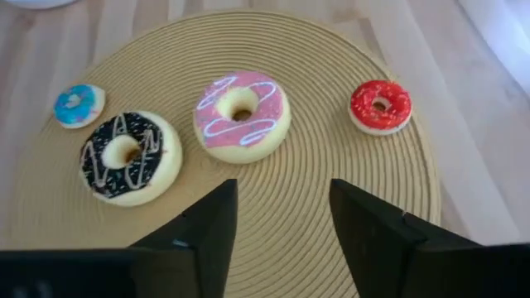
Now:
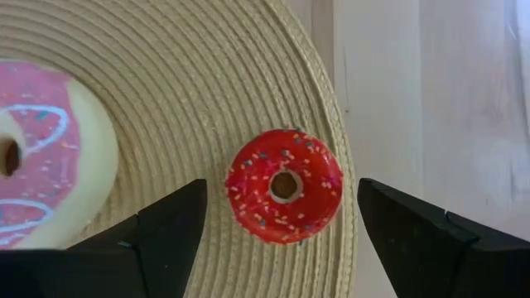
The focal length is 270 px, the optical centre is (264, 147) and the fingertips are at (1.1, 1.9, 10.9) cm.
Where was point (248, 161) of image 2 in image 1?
[360, 93]
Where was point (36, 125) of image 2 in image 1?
[262, 89]
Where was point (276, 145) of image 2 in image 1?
[371, 84]
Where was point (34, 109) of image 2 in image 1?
[261, 83]
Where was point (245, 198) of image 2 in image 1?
[364, 107]
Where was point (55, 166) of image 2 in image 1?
[275, 103]
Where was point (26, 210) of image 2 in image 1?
[265, 123]
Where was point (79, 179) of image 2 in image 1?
[285, 108]
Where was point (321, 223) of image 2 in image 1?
[406, 113]
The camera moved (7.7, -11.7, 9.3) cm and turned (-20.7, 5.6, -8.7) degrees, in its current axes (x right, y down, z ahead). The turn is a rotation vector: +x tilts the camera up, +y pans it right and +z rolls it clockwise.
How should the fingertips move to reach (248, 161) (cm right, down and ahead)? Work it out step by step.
In image 1: (360, 93)
Lens distortion: small
Corrected for the turn = (360, 93) rotated by (20.7, -5.6, 8.7) degrees = (358, -1)
Shift in y = -1 - 161 = -162 px
Pixels from centre = -1 - 147 = -148 px
Depth = (focal length × move down - pixels from centre × move ahead) / shift = (270 × (-11.7) - (-148) × 9.3) / (-162) = (-3159 - (-1376.4)) / (-162) = -1782.6 / (-162) = 11.0 cm
Right of the camera = (x - centre x) × depth / focal length = (248 - 264) × 11.0 / 270 = -0.7 cm
Down from the camera = (y - centre y) × depth / focal length = (161 - 147) × 11.0 / 270 = 0.6 cm
From the fingertips = (right, down, depth) - fingertips = (-0.7, 0.6, 11.0) - (1.1, 1.9, 10.9) = (-1.8, -1.3, 0.1) cm
Would closing now pinch that exact spot? maybe
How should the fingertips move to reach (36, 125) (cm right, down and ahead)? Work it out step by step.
In image 1: (262, 89)
Lens distortion: small
Corrected for the turn = (262, 89) rotated by (20.7, -5.6, 8.7) degrees = (251, -29)
Shift in x = 251 - 36 = 215 px
Pixels from centre = 251 - 264 = -13 px
Depth = (focal length × move right - pixels from centre × move ahead) / shift = (270 × 7.7 - (-13) × 9.3) / 215 = (2079 - (-120.9)) / 215 = 2199.9 / 215 = 10.2 cm
Right of the camera ≈ -8.8 cm
Down from the camera ≈ -0.8 cm
From the fingertips = (right, down, depth) - fingertips = (-8.8, -0.8, 10.2) - (1.1, 1.9, 10.9) = (-9.9, -2.7, -0.7) cm
Would closing now pinch that exact spot? no
